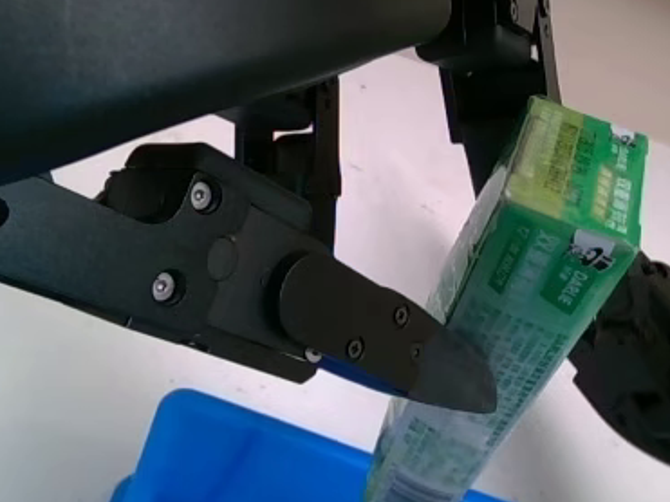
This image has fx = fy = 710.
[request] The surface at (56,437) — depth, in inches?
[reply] About 12.1 in
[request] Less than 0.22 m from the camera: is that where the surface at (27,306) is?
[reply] No
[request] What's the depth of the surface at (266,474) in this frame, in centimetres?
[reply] About 30.2 cm
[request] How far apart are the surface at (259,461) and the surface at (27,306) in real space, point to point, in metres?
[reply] About 0.132 m
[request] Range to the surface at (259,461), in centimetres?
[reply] About 29.6 cm
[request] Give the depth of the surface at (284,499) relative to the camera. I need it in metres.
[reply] About 0.311 m
